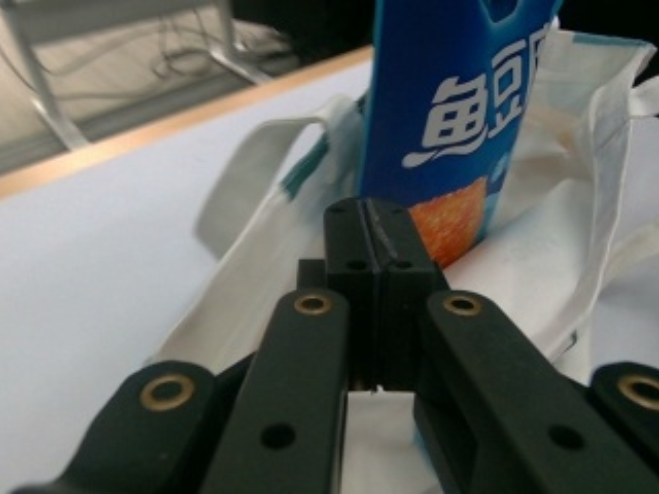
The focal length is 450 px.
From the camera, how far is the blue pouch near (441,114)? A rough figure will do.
174 mm
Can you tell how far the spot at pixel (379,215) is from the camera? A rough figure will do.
111 mm
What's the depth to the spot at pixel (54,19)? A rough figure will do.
1413 mm
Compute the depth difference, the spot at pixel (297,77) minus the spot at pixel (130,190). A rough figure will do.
194 mm
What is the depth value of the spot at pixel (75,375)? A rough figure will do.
249 mm
